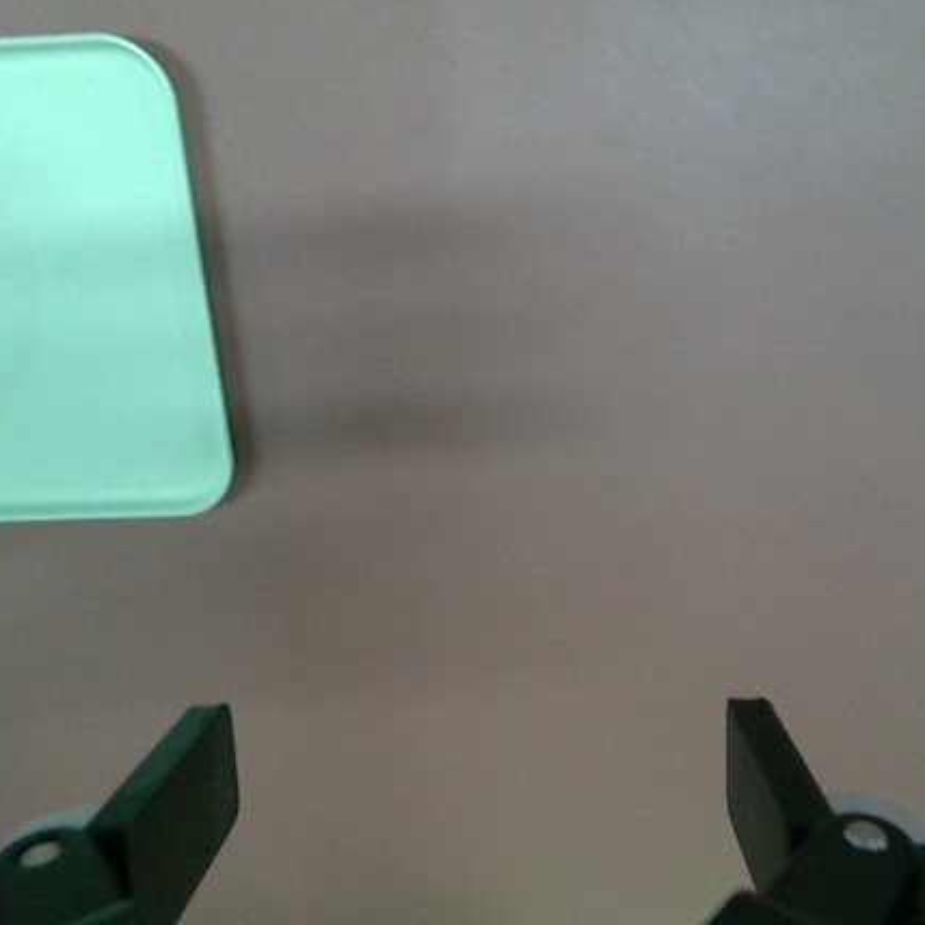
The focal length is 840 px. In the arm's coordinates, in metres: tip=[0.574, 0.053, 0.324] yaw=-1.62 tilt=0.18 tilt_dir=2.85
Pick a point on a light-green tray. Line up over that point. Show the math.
Light-green tray: pixel (16, 167)
Where the gripper would land: (536, 349)
Offset right in the picture ≈ -0.278 m
Offset up in the picture ≈ 0.104 m
Picture right, in the arm's axes = (cos(yaw), sin(yaw)) = (cos(-1.62), sin(-1.62)) = (-0.049, -0.999)
Picture up, in the arm's axes = (-sin(yaw), cos(yaw)) = (0.999, -0.049)
Move = offset right * picture right + offset up * picture up = -0.278 * (-0.049, -0.999) + 0.104 * (0.999, -0.049) = (0.118, 0.273) m
New position = tip + move = (0.574, 0.053) + (0.118, 0.273) = (0.692, 0.326) m
Length of the move = sqrt(0.118^2 + 0.273^2) = 0.297 m
Lined up before the move (within 0.02 m)? 0.297 >= 0.02, so no
